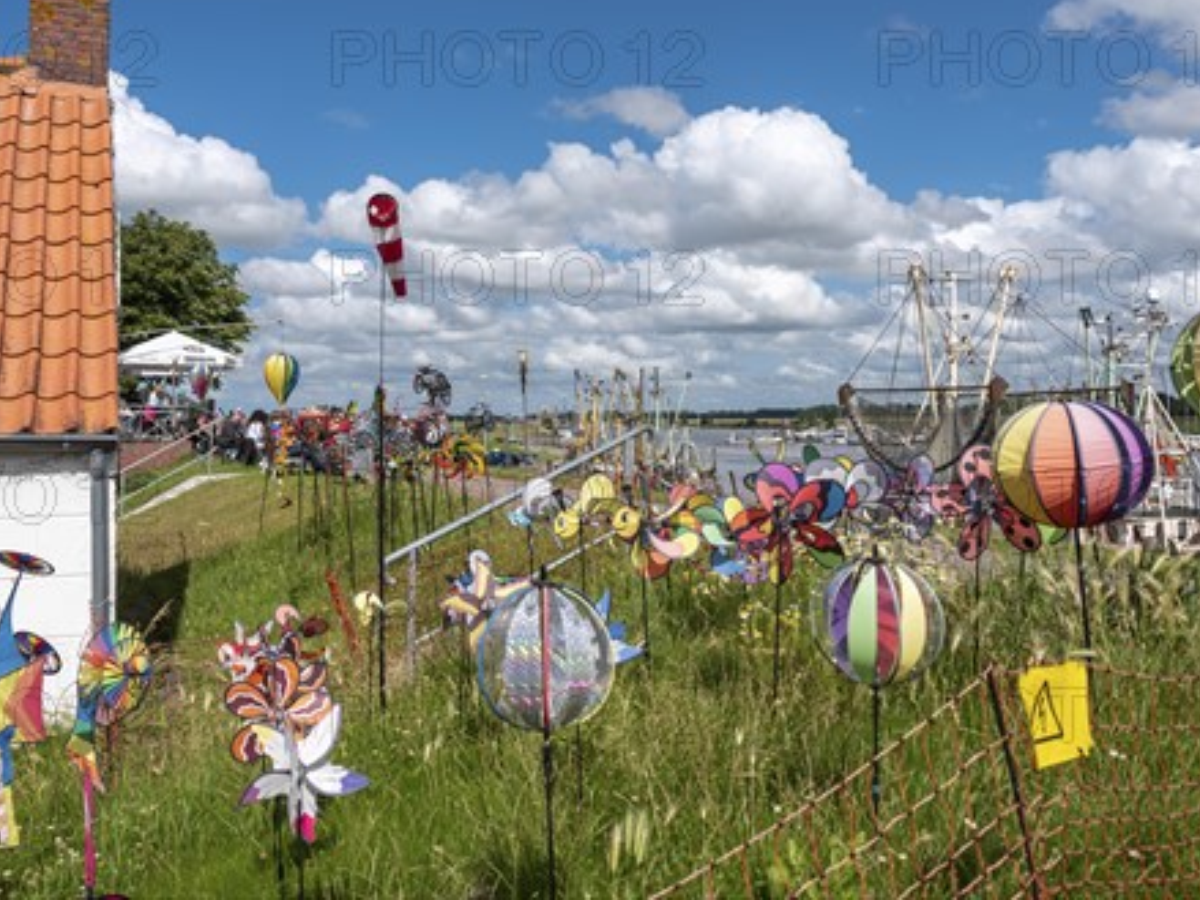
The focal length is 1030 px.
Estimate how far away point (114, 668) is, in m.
3.541
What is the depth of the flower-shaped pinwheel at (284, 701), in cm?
322.9
